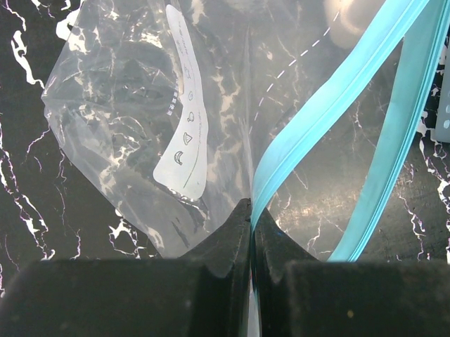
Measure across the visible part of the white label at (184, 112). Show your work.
Physical span: about 15.4 cm
Endpoints: (178, 192), (190, 38)
Span in the image = sqrt((190 - 178)^2 + (192 - 38)^2) = 154 px
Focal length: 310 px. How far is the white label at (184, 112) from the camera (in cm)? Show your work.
Distance from the camera = focal length * physical span / span in the image = 310 * 15.4 / 154 = 31.0 cm
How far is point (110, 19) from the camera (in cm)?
29.6
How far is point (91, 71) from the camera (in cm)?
29.9
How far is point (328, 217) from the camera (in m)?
0.32
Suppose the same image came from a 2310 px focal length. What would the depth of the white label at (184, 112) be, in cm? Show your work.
Distance from the camera = focal length * physical span / span in the image = 2310 * 15.4 / 154 = 231.0 cm
